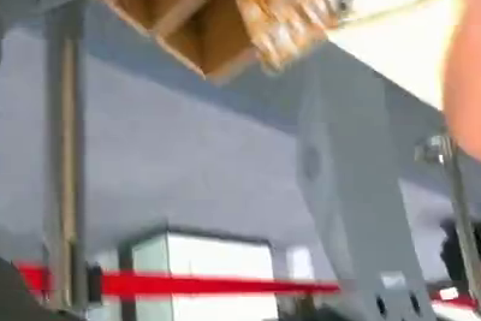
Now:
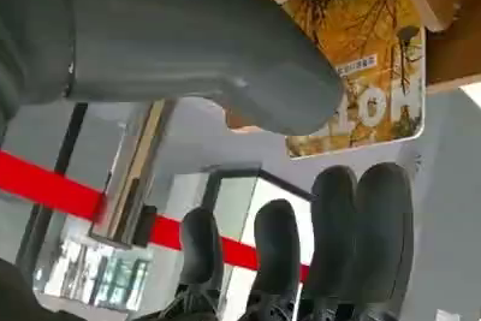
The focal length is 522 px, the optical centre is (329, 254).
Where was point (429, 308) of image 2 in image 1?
[374, 277]
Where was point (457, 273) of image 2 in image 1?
[386, 240]
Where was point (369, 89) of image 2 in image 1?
out of view
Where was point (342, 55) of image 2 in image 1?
out of view
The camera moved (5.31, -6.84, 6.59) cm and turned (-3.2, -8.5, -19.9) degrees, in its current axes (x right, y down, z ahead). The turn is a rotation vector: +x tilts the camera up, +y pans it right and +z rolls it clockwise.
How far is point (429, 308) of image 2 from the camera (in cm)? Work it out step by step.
In image 1: (374, 277)
Lens distortion: small
With the camera's turn undone = (374, 277) rotated by (3.2, 8.5, 19.9) degrees = (446, 276)
Shift in y = 276 - 308 = -32 px
Pixels from centre = 276 - 254 = 22 px
Depth = (focal length * move down - pixels from centre * move ahead) / shift = (522 * (-6.84) - 22 * 6.59) / (-32) = (-3570.48 - 144.98) / (-32) = -3715.46 / (-32) = 116.1 cm
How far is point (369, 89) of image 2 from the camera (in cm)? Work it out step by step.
In image 1: out of view, so can't triangulate
Depth ≈ 14.3 cm
